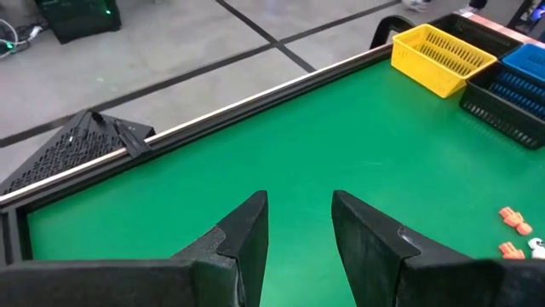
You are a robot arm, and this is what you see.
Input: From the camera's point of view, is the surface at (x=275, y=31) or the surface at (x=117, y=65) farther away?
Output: surface at (x=275, y=31)
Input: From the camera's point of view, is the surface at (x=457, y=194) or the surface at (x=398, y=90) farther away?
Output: surface at (x=398, y=90)
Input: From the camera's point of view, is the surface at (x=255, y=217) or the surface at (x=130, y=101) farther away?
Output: surface at (x=130, y=101)
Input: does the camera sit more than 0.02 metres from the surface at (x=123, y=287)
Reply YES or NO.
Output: YES.
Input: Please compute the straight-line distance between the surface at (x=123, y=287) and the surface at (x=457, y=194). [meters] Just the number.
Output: 0.446
